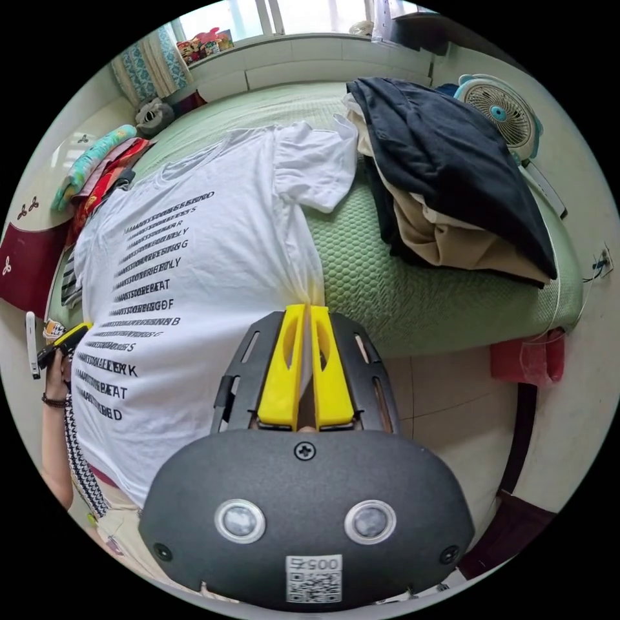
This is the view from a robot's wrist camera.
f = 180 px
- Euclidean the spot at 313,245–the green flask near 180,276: Green flask not found
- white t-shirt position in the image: 206,270
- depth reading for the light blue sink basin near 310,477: No light blue sink basin visible
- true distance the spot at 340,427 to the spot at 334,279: 14.6 centimetres
